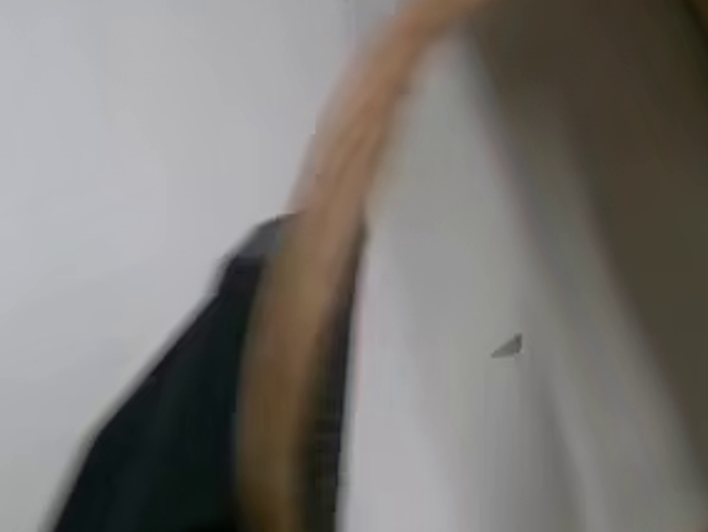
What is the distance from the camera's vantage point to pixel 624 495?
156 mm

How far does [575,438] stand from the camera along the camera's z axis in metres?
0.157

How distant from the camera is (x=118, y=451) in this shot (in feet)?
0.225

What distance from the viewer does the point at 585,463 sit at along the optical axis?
15.5cm

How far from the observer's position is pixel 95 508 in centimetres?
6.6

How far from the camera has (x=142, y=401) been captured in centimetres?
7.1

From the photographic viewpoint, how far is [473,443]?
0.491 ft

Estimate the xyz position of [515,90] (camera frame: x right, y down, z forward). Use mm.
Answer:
(30, -32, 176)

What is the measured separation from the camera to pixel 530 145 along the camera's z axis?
173mm

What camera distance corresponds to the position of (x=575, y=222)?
171mm
